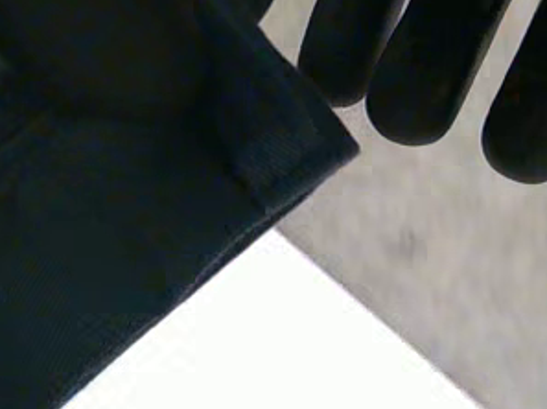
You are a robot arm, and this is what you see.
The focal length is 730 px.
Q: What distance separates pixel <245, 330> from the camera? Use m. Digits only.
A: 0.546
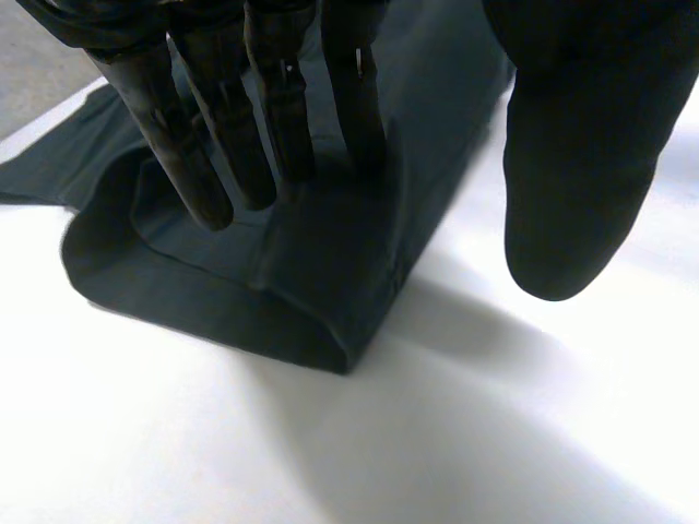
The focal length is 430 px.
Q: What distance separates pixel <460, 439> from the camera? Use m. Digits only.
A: 0.202
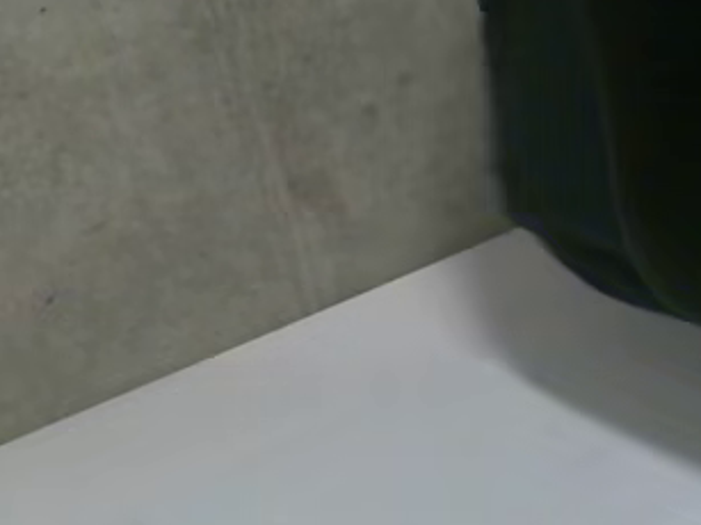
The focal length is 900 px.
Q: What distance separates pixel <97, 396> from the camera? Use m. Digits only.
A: 0.737
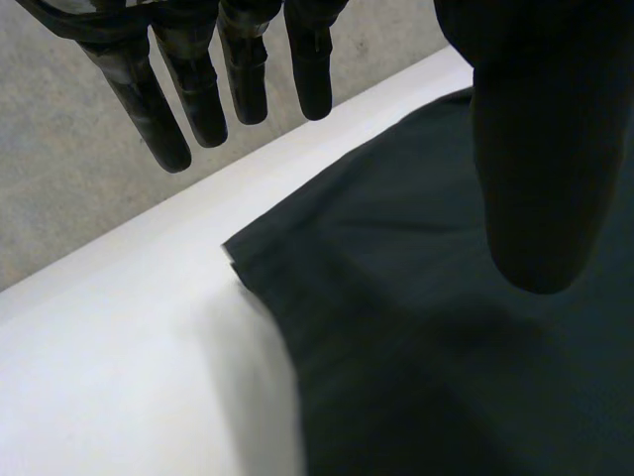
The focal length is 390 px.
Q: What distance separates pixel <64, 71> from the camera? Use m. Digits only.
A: 0.538
